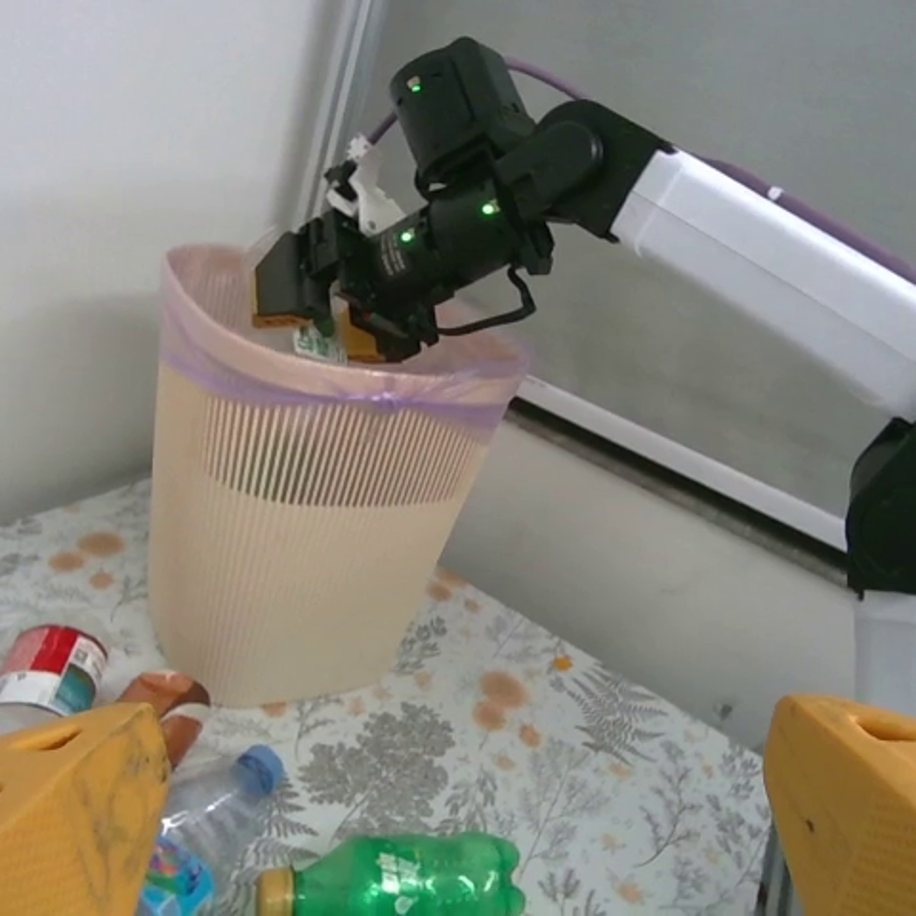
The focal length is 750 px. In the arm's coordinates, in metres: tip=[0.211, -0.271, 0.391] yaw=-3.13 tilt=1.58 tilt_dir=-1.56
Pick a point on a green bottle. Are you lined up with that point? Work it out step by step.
Green bottle: at (378, 876)
Where the gripper would land if lowered vertically: below the picture
Gap right in the picture ≈ 0.044 m
Gap up in the picture ≈ 0.219 m
Picture right, in the arm's axes = (cos(yaw), sin(yaw)) = (cos(-3.13), sin(-3.13)) = (-1.000, -0.012)
Picture up, in the arm's axes = (-sin(yaw), cos(yaw)) = (0.012, -1.000)
Move = gap right × picture right + gap up × picture up = 0.044 × (-1.000, -0.012) + 0.219 × (0.012, -1.000) = (-0.041, -0.220) m
New position = tip + move = (0.211, -0.271) + (-0.041, -0.220) = (0.170, -0.491) m
Length of the move = √((-0.041)² + (-0.220)²) = 0.224 m
Lined up (within 0.02 m)? 0.224 ≥ 0.02, so no
